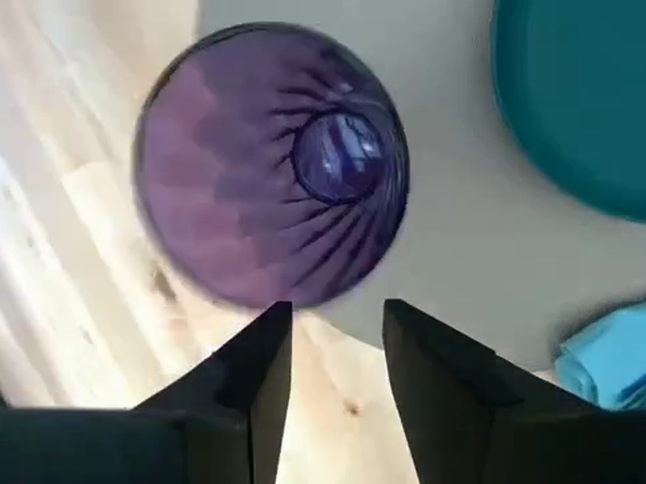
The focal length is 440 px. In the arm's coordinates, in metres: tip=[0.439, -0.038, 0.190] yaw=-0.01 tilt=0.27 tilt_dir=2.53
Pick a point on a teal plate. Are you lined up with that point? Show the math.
Teal plate: pixel (622, 100)
Going straight down, the gripper lands at: (382, 222)
Error right in the image ~ 0.126 m
Error up in the image ~ 0.071 m
Image right, in the arm's axes = (cos(yaw), sin(yaw)) = (cos(-0.01), sin(-0.01)) = (1.000, -0.010)
Image up, in the arm's axes = (-sin(yaw), cos(yaw)) = (0.010, 1.000)
Move = error right * image right + error up * image up = 0.126 * (1.000, -0.010) + 0.071 * (0.010, 1.000) = (0.127, 0.070) m
Goal = tip + move = (0.439, -0.038) + (0.127, 0.070) = (0.566, 0.032) m
Length of the move = sqrt(0.127**2 + 0.070**2) = 0.145 m
Lined up (within 0.02 m)? 0.145 >= 0.02, so no
